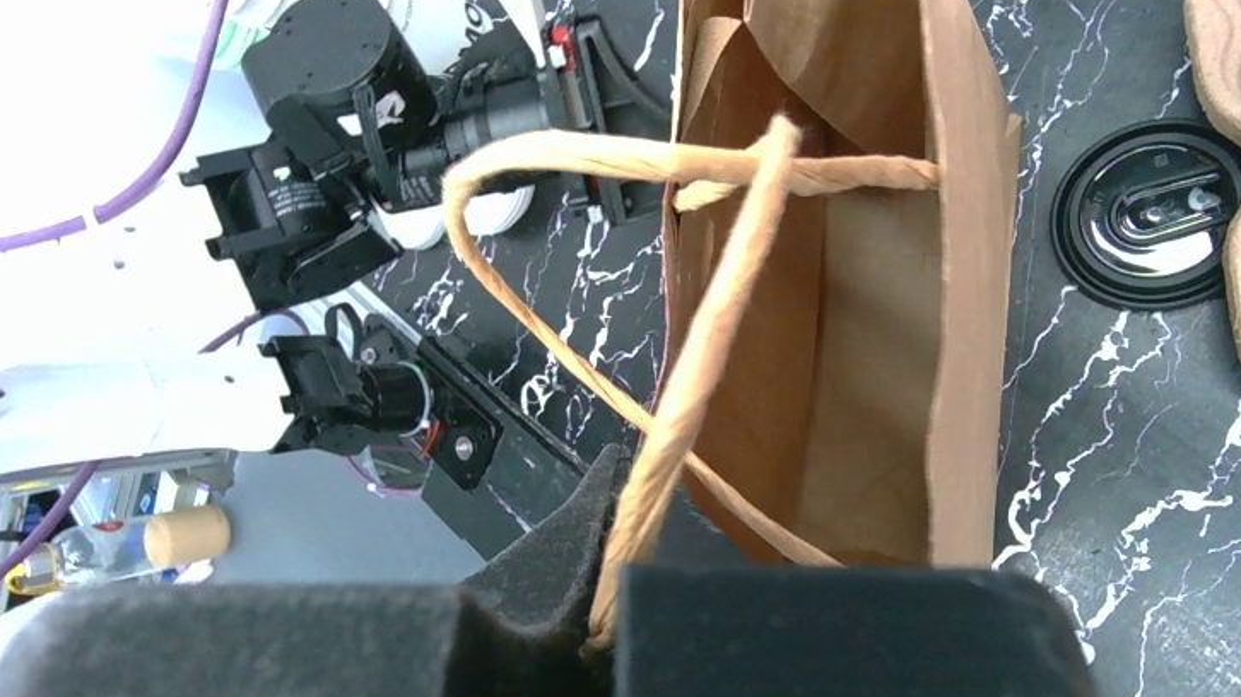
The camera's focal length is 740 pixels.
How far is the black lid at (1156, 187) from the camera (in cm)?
33.0
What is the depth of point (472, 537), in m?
0.63
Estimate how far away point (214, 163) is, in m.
0.37
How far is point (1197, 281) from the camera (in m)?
0.33
